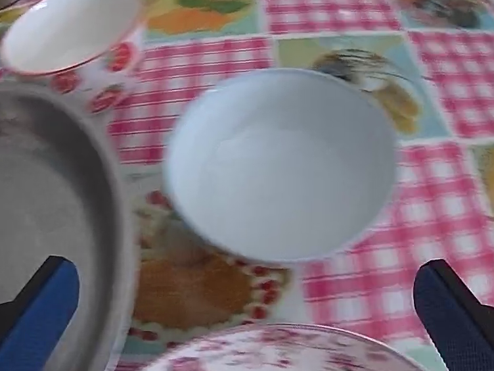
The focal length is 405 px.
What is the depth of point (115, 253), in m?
0.159
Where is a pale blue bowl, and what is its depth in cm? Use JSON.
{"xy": [280, 165], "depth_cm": 22.3}
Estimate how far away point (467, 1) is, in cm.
36.1
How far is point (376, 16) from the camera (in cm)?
34.3
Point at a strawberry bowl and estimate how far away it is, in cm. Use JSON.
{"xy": [70, 34], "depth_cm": 30.8}
